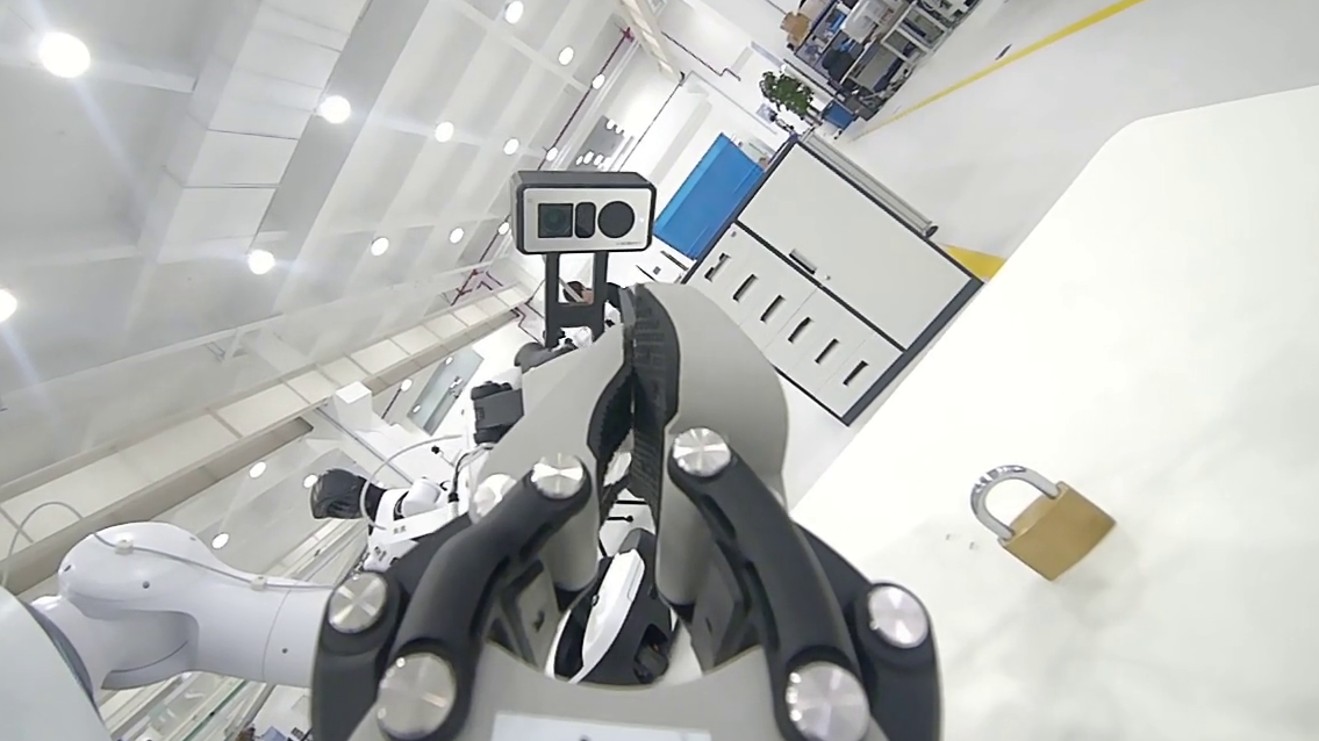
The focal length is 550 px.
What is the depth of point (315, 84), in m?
3.550
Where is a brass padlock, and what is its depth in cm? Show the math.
Pixel: (1060, 526)
Opposite edges: (1009, 551), (1061, 482)
Apparent span = √((1061 - 1009)² + (551 - 482)²) = 86 px
Physical span ≈ 4.3 cm
Distance = focal length · physical span / apparent span = 550 · 4.3 / 86 = 27.5 cm
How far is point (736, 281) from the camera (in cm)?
231.8
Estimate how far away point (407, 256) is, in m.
5.847
